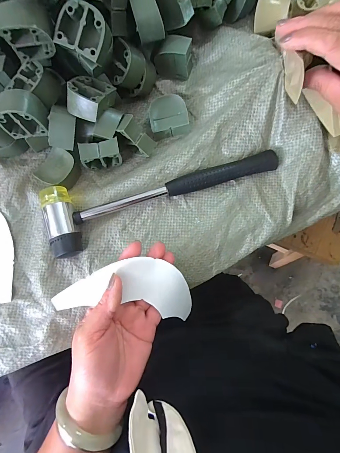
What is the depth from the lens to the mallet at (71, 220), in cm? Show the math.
Edge pixels: (39, 204), (279, 165)
Physical size parallel to the image plane ≈ 27.9 cm
Size in the image = sqrt((279 - 39)^2 + (204 - 165)^2) = 243 px
Focal length ≈ 260 px
Depth = focal length * physical size / size in the image = 260 * 27.9 / 243 = 29.9 cm
